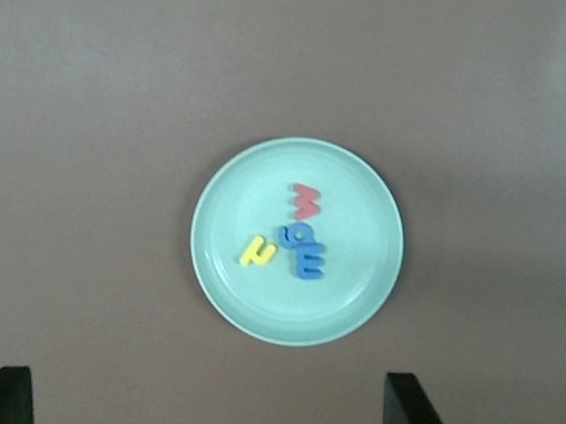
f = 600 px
Along the tool axis, the green plate at <281, 307> sits beyond the tool tip by 42 cm.
The side of the gripper that the green plate at <281, 307> is on is the right.
